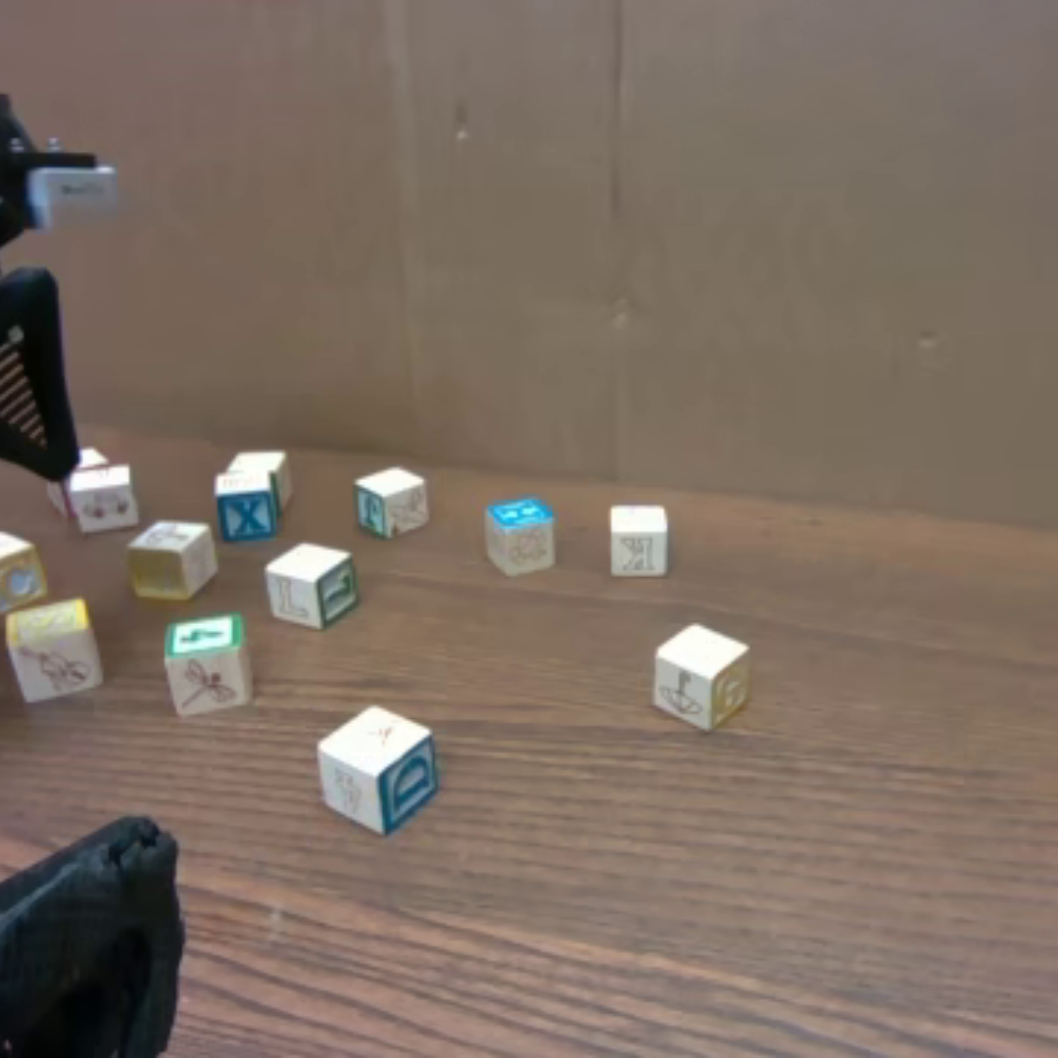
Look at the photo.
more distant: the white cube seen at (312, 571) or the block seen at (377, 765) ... the white cube
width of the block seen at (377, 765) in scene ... 4.4 centimeters
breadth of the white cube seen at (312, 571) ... 4.2 centimeters
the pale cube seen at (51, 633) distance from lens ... 40.7 centimeters
